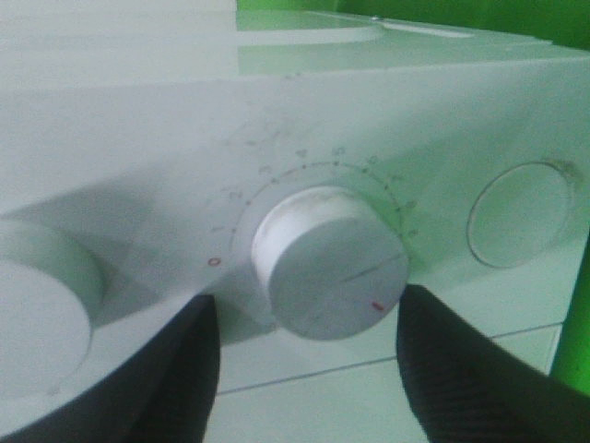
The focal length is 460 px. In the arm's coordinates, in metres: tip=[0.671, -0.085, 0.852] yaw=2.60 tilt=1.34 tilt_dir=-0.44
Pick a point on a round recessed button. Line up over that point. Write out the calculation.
Round recessed button: at (521, 215)
Going straight down, the gripper lands at: (296, 325)
Error right in the picture ≈ -0.010 m, ignoring height (the point only appears right of the landing spot because of the viewpoint)
Error up in the picture ≈ 0.020 m
Picture right, in the arm's axes = (cos(yaw), sin(yaw)) = (cos(2.60), sin(2.60)) = (-0.857, 0.516)
Picture up, in the arm's axes = (-sin(yaw), cos(yaw)) = (-0.516, -0.857)
Move = error right × picture right + error up × picture up = -0.010 × (-0.857, 0.516) + 0.020 × (-0.516, -0.857) = (-0.002, -0.022) m
New position = tip + move = (0.671, -0.085) + (-0.002, -0.022) = (0.669, -0.107) m
Distance to move = √((-0.002)² + (-0.022)²) = 0.022 m
Lined up before the move (within 0.02 m)? 0.022 ≥ 0.02, so no
